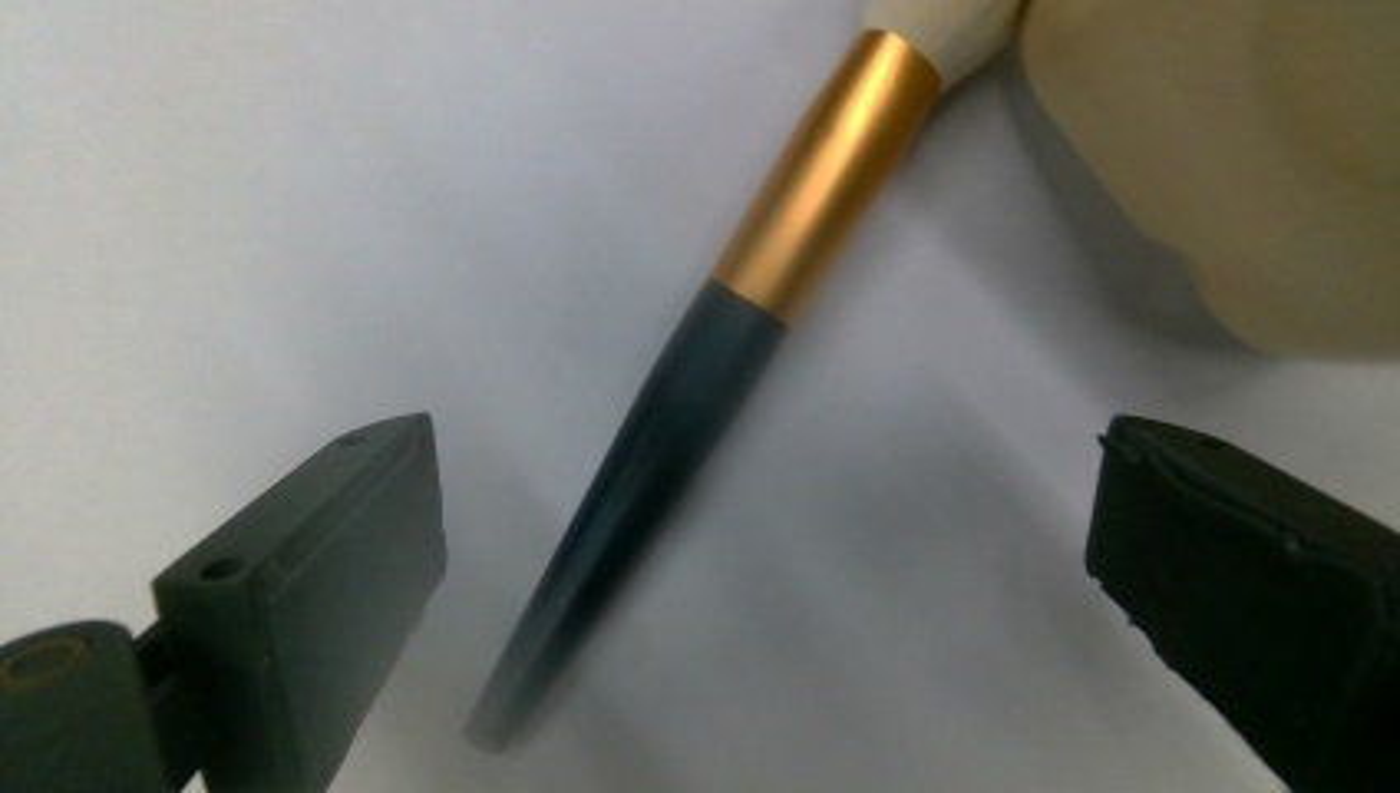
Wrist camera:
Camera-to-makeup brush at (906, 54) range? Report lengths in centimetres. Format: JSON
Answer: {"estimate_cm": 10.8}
